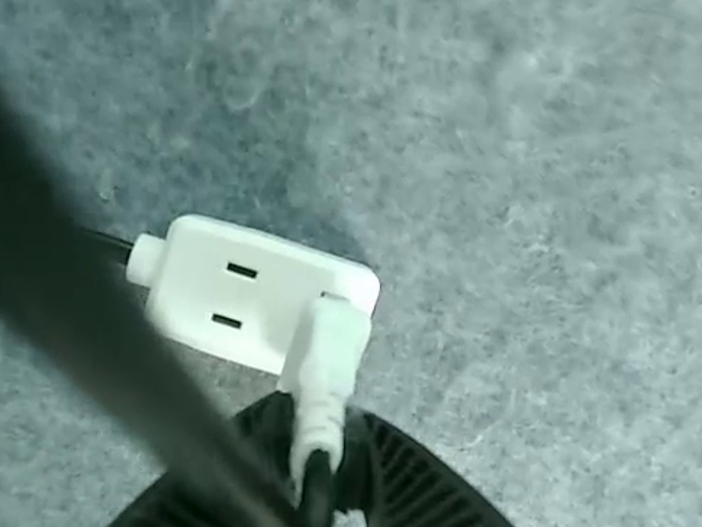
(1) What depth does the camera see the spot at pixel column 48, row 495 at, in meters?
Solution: 0.137
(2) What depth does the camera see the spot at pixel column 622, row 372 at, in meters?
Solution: 0.126
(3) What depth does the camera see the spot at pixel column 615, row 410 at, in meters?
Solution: 0.129
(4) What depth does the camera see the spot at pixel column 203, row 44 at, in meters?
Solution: 0.111
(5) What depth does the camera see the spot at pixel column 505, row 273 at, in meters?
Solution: 0.121
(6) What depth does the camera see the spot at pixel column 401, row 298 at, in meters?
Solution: 0.123
